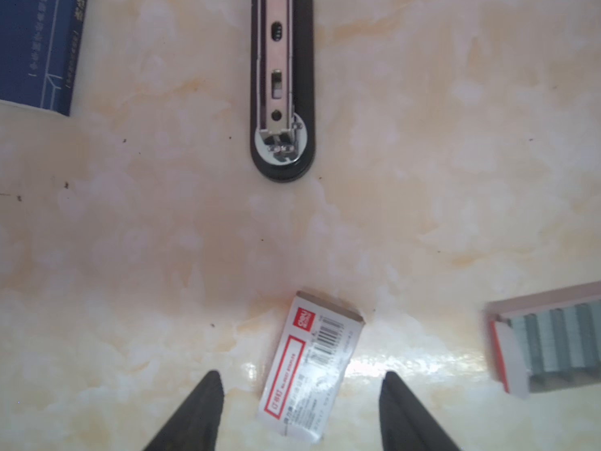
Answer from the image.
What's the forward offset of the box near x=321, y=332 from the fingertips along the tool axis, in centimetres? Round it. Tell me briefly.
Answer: Approx. 5 cm.
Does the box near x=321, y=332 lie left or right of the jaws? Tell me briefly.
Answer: Right, no doubt.
